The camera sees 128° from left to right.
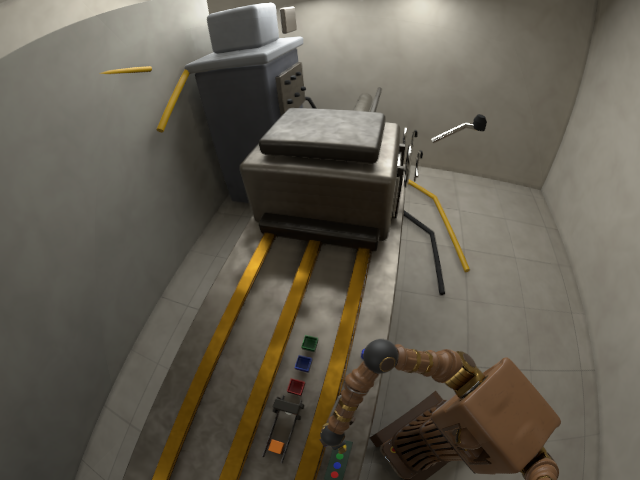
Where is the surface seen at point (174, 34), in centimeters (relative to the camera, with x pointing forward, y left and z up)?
(186.1, 129.5, 182.9)

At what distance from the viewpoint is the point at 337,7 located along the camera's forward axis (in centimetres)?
237.5

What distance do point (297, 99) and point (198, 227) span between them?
169.7 cm

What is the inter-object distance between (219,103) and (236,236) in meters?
1.360

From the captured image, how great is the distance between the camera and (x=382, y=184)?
4.390ft

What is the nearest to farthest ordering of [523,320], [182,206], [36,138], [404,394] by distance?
1. [36,138]
2. [404,394]
3. [523,320]
4. [182,206]

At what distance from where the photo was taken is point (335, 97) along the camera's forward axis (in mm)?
3220

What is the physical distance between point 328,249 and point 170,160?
176.0 cm

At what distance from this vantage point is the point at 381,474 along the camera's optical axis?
138.6 cm

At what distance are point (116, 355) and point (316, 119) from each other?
2420mm

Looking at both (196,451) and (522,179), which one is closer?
(196,451)

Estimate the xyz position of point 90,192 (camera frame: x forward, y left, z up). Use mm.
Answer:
(1536, 1602, 331)

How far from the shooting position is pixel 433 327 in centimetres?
209.4

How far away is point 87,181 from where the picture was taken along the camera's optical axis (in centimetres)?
149.2

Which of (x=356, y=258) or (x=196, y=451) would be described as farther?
(x=356, y=258)

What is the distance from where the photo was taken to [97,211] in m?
1.625

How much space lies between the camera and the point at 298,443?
92.7 centimetres

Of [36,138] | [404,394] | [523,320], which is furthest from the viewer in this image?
[523,320]

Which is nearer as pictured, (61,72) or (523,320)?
(61,72)

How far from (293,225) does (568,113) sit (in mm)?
3560

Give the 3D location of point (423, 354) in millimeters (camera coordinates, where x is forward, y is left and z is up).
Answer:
(723, -289, -320)

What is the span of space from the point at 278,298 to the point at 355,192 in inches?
25.81

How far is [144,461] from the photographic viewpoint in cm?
82.4
